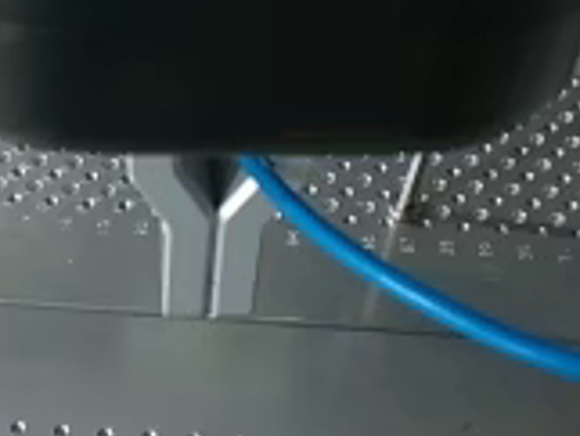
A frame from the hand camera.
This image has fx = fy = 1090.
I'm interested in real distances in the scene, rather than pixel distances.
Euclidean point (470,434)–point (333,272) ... 11 centimetres.
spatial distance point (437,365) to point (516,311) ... 6 centimetres.
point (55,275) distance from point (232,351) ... 10 centimetres.
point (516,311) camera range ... 57 centimetres.
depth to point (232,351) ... 53 centimetres.
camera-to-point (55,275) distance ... 54 centimetres.
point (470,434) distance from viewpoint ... 52 centimetres.
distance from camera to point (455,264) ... 58 centimetres.
